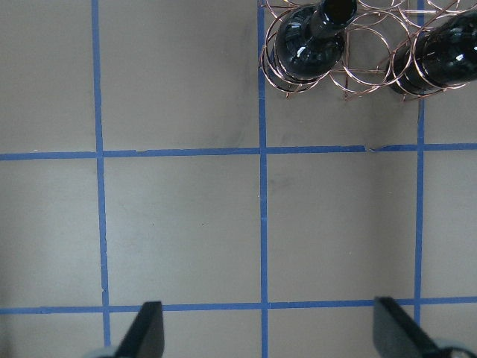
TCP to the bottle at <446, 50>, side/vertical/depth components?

right 8.0 inches, up 6.8 inches and forward 8.4 inches

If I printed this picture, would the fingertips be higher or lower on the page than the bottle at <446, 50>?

lower

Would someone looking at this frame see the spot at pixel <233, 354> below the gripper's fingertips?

yes

